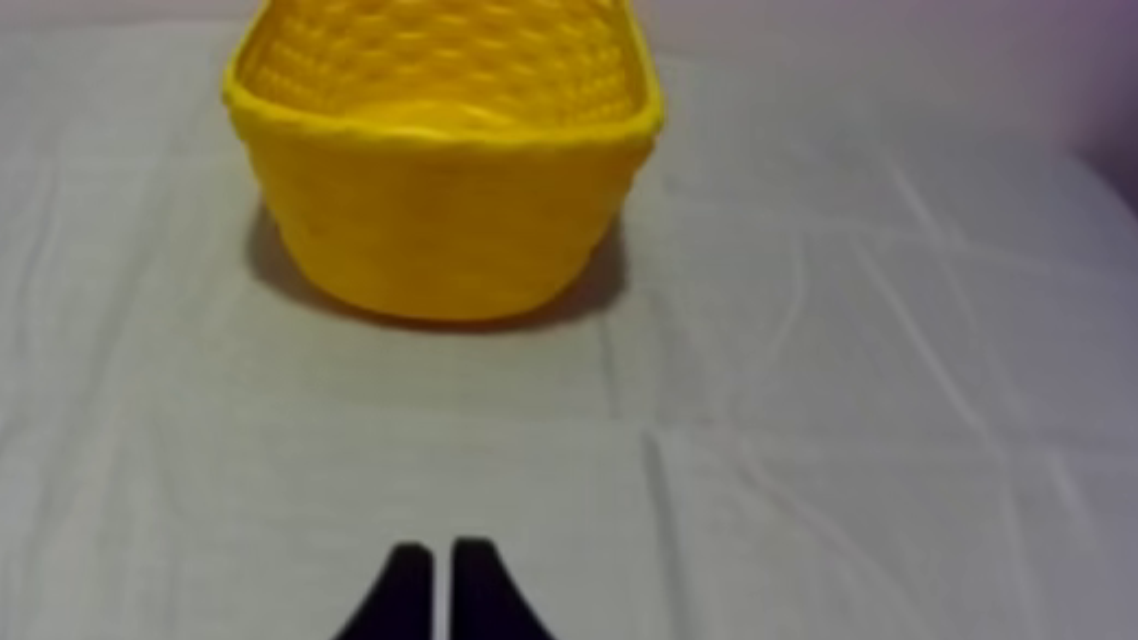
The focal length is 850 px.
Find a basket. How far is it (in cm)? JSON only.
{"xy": [448, 217], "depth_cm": 31.5}
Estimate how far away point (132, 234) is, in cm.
39.5
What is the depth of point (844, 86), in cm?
62.4
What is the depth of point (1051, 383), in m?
0.41
